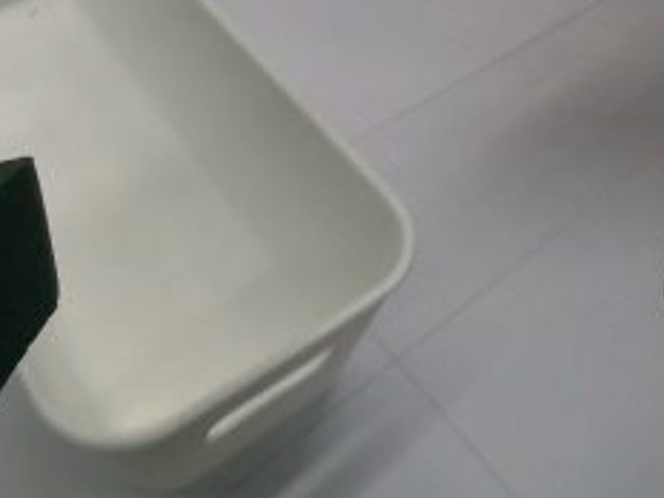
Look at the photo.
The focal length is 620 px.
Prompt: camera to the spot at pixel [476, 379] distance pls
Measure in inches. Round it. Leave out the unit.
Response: 10

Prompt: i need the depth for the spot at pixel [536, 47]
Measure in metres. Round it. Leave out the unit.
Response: 0.34

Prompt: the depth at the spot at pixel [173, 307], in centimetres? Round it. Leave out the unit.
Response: 24

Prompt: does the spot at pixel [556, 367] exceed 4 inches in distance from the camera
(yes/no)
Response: Yes.

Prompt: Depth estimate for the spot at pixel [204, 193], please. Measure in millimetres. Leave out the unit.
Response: 266

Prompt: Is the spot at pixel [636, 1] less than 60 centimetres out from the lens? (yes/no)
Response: Yes.

